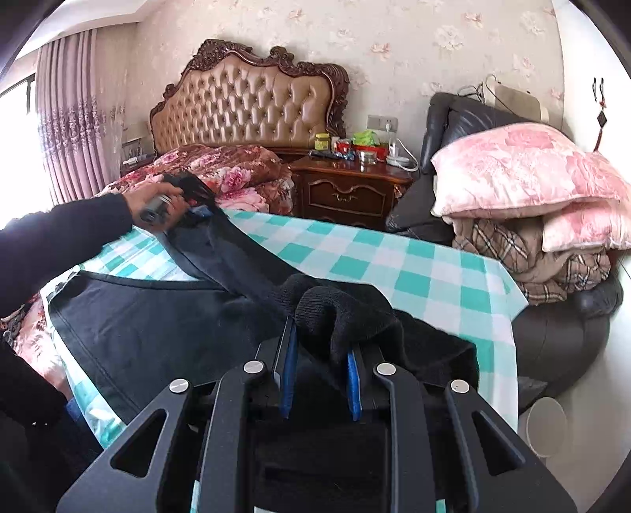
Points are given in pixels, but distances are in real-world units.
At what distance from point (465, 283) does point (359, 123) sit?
1258 millimetres

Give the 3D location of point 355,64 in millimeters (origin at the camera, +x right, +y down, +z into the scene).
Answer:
(225, -1163, 1060)

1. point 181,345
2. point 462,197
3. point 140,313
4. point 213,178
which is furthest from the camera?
point 213,178

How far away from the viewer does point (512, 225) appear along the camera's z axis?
523 mm

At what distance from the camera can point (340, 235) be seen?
0.538m

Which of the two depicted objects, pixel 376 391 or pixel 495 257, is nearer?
pixel 376 391

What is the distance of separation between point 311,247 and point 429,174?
827 millimetres

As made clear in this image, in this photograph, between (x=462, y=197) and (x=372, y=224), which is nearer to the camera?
(x=462, y=197)

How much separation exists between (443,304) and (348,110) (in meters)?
1.347

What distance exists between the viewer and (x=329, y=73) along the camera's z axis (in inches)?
43.23

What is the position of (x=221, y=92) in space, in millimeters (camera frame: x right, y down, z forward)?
(-733, -1296, 1408)

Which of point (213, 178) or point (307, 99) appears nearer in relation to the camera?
point (213, 178)

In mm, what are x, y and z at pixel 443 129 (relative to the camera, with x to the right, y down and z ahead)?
(581, -617, 892)

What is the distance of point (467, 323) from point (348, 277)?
0.710 feet

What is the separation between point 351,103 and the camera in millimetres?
1230

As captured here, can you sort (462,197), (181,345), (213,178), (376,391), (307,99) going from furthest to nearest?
(307,99) > (213,178) > (462,197) > (181,345) > (376,391)

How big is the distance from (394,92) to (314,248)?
119.3cm

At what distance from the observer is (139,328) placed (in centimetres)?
30.6

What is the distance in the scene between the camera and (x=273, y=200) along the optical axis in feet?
3.743

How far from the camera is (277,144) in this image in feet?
4.930

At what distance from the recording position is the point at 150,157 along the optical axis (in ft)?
6.717

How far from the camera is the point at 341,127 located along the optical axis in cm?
131.5

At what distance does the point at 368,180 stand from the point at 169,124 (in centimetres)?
210.7
